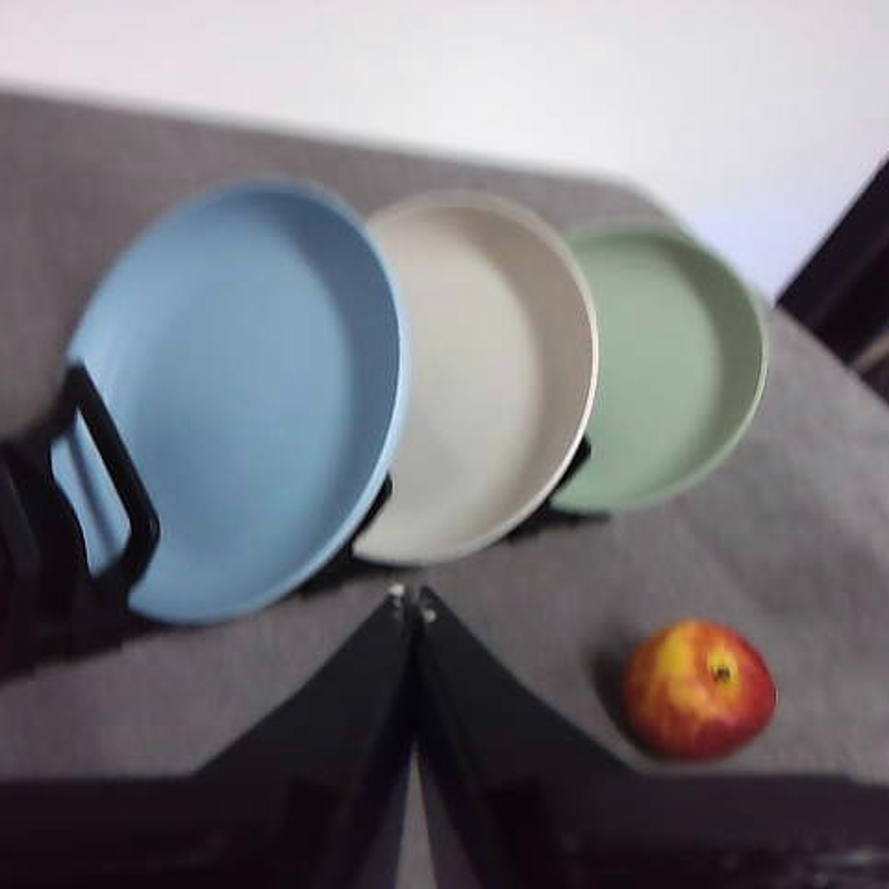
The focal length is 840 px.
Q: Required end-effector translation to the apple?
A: 146 mm to the right, 194 mm down, 242 mm forward
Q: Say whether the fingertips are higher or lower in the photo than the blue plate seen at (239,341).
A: lower
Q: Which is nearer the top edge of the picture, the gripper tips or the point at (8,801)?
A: the gripper tips
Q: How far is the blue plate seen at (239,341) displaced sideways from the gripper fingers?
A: 82 mm to the left
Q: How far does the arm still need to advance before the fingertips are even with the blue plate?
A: 279 mm
